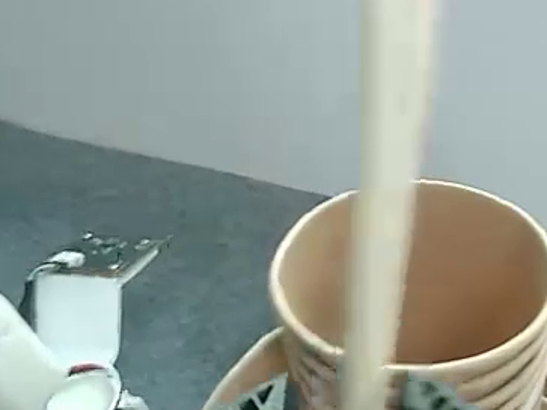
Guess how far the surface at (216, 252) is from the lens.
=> about 50.7 cm
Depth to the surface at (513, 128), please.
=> about 45.2 cm
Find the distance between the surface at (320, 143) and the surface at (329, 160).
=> about 1.5 cm
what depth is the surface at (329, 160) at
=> about 54.3 cm
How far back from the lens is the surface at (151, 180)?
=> about 60.4 cm
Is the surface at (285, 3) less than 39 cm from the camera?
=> no
